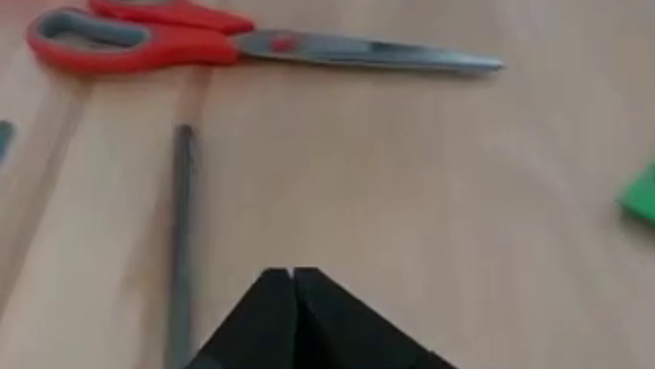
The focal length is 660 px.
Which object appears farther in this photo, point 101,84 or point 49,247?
point 101,84

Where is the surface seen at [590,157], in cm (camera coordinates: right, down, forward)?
(7.8, -0.8, 21.4)

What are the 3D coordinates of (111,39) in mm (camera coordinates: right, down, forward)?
(-92, -62, 270)

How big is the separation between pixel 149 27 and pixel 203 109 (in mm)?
52

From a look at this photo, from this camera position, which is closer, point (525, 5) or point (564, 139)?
point (564, 139)

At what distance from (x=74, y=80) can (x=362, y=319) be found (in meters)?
0.21

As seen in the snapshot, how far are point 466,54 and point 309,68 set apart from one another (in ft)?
0.19

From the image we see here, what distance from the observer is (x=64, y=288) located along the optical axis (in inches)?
7.37

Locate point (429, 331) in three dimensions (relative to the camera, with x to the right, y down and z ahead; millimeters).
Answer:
(25, 37, 174)

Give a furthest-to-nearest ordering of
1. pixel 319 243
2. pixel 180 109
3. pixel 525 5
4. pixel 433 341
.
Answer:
pixel 525 5 → pixel 180 109 → pixel 319 243 → pixel 433 341

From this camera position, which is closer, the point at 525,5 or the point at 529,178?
the point at 529,178

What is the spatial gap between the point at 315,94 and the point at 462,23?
0.07 meters

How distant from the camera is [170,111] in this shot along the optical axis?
0.24m

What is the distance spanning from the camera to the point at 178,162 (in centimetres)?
22.1

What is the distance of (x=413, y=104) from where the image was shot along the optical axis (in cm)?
23.7

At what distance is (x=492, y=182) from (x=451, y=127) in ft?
0.09

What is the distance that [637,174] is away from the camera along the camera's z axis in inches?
8.23

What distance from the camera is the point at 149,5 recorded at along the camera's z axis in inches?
10.84

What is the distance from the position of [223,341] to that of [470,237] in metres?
0.13

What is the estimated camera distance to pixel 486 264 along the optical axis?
189 millimetres

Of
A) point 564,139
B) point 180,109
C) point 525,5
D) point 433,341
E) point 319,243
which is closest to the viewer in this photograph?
point 433,341

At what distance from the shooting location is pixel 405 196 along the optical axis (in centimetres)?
20.7

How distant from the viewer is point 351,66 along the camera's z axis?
0.25 m
